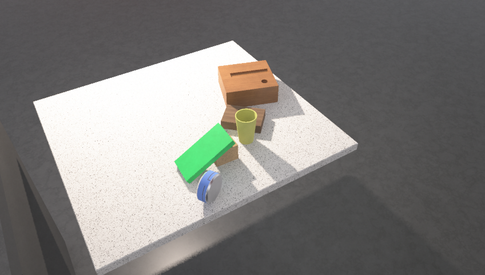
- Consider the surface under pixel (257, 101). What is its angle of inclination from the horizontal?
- about 90 deg
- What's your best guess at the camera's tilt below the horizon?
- about 42 deg
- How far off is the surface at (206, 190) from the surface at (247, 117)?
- about 12.4 in
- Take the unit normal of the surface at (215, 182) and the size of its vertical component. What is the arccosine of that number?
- about 89 deg
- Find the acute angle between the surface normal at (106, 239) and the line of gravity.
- about 0 deg
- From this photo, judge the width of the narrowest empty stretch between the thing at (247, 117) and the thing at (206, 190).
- about 7.2 in
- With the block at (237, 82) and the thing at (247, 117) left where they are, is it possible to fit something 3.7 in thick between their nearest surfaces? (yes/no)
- yes
